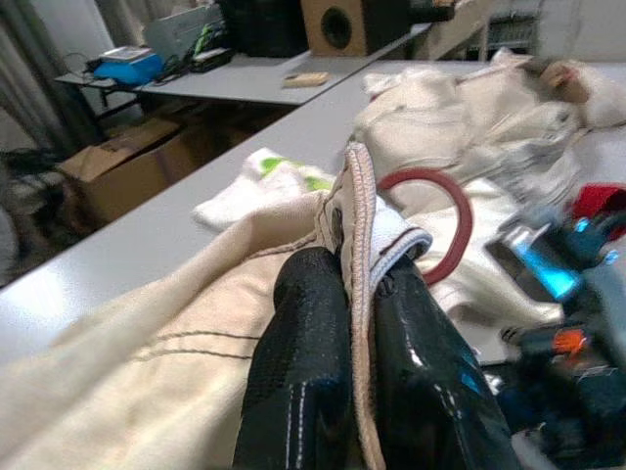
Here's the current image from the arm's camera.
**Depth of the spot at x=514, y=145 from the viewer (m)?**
Maybe 0.420 m.

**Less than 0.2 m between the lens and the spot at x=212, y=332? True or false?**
True.

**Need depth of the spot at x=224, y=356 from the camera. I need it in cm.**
It's about 10.2 cm away.

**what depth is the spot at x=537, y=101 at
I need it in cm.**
That's 57.7 cm.

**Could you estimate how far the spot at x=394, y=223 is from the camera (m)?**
Roughly 0.078 m from the viewpoint.

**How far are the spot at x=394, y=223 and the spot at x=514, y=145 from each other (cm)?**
40.5 cm or so.

